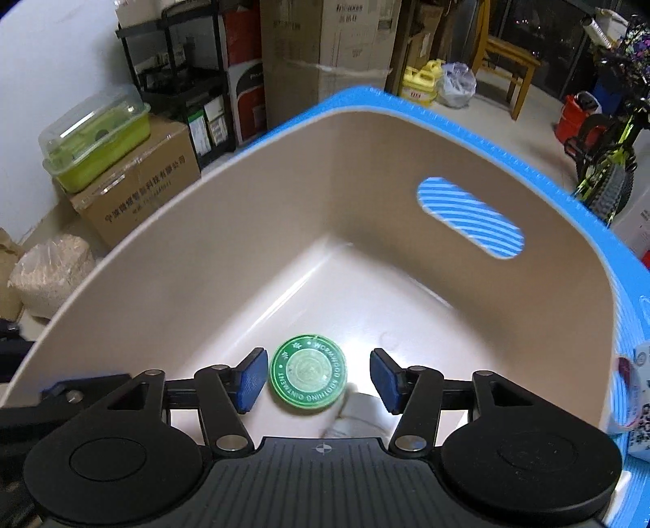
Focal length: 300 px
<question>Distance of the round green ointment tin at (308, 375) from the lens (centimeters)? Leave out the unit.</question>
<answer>18.4</answer>
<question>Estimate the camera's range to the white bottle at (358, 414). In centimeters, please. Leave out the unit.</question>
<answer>18.8</answer>
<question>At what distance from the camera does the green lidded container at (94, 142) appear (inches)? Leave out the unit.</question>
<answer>22.9</answer>
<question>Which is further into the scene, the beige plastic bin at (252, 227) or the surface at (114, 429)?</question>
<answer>beige plastic bin at (252, 227)</answer>
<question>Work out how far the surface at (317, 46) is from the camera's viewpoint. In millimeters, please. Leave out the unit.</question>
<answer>621</answer>
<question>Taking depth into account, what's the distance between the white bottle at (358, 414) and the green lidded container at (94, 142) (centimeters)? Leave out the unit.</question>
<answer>89.9</answer>
